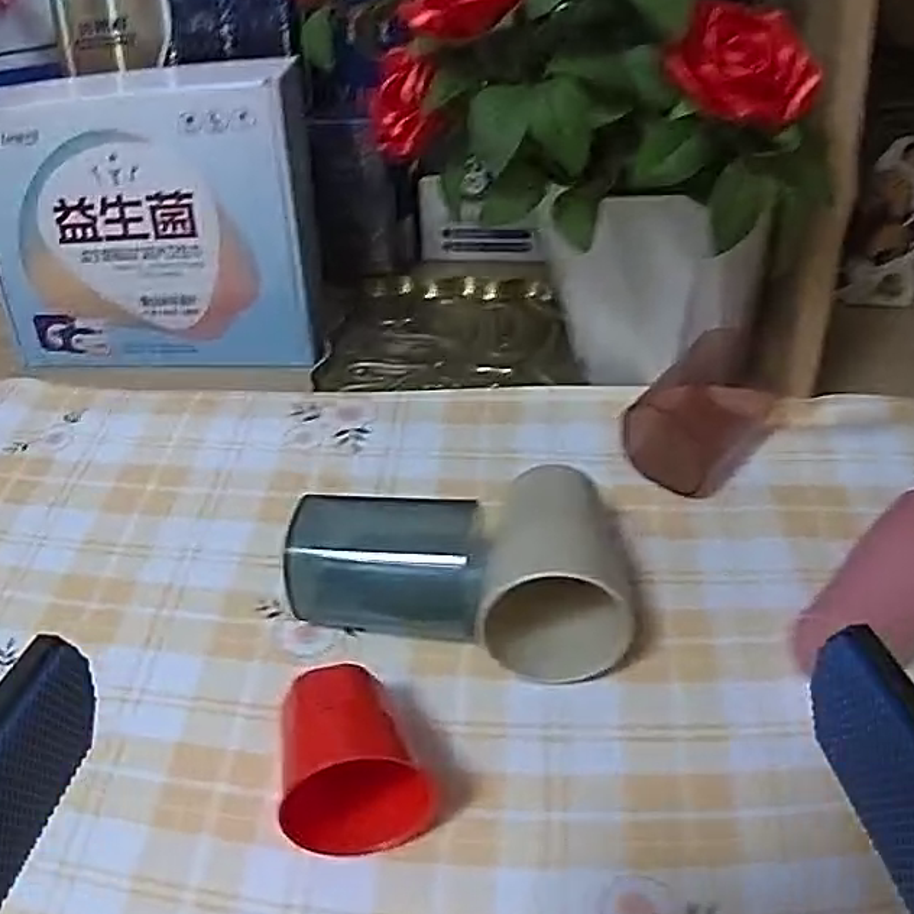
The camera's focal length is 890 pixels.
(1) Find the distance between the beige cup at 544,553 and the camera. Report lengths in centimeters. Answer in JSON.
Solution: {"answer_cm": 40.2}
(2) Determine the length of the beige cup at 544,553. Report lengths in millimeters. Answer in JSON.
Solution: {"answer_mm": 110}
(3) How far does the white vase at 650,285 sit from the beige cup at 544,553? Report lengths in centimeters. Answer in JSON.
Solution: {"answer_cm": 22.9}
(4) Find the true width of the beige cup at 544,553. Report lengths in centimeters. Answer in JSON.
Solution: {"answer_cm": 7.3}
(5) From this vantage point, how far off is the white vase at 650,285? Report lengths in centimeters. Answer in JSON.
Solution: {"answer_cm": 56.2}
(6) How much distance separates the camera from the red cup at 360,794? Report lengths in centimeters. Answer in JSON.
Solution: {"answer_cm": 36.4}
